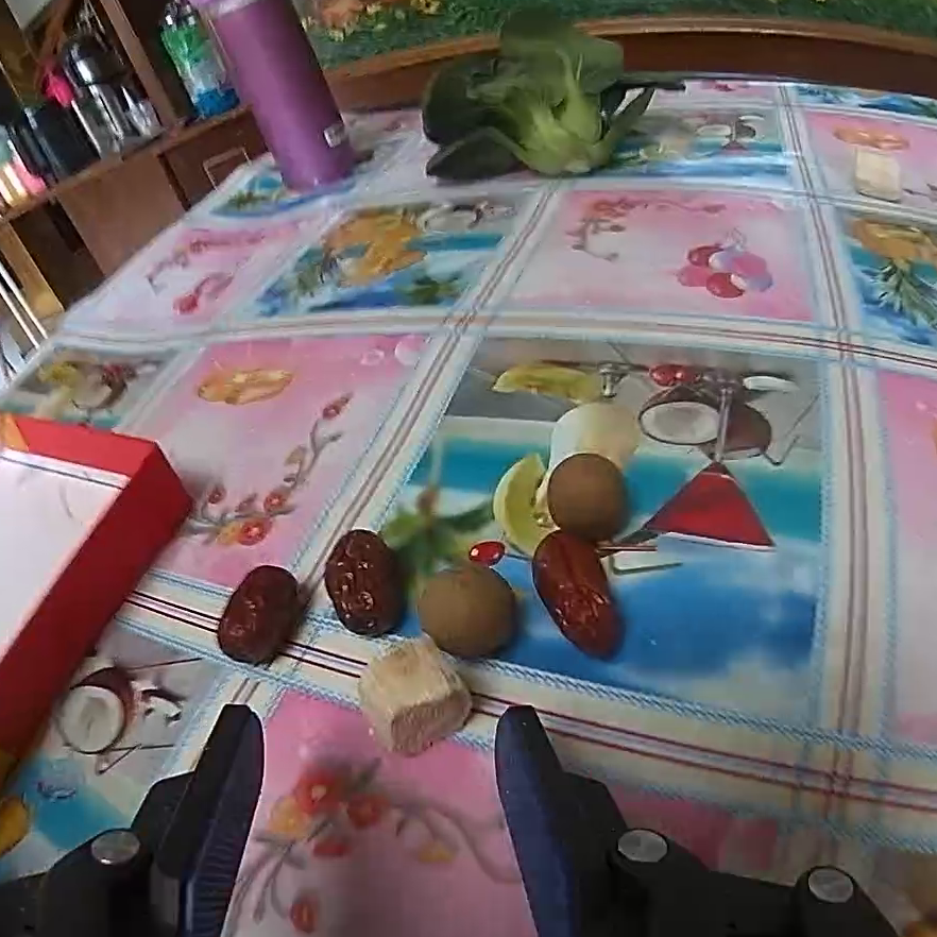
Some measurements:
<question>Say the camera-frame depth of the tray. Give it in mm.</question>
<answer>It's roughly 208 mm from the lens.</answer>
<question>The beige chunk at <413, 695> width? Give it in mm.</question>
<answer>Something like 21 mm.</answer>
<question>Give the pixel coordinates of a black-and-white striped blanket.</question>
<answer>I don't see a black-and-white striped blanket.</answer>
